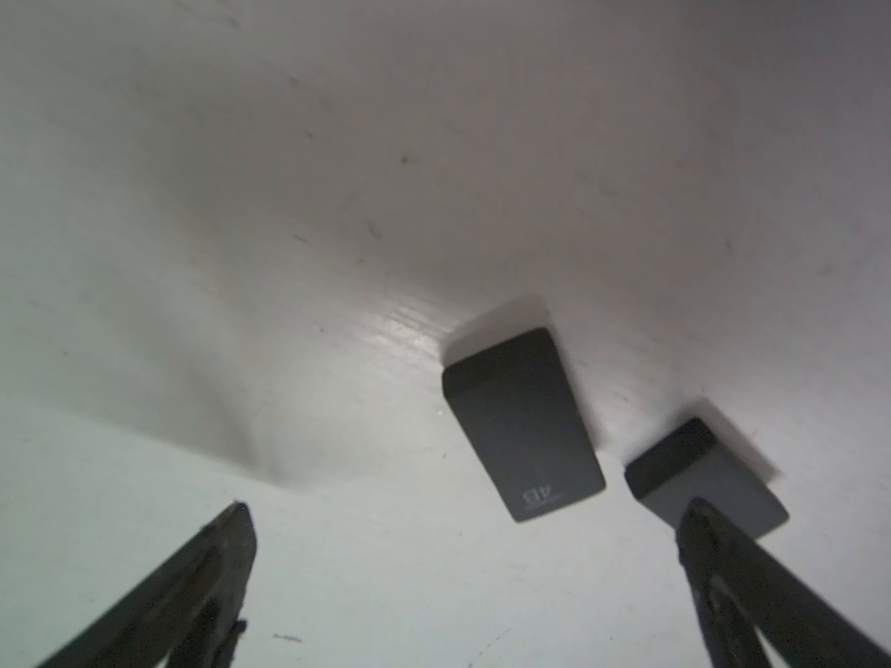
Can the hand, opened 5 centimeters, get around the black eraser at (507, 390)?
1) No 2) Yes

2

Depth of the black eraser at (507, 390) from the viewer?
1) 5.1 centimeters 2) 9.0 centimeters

2

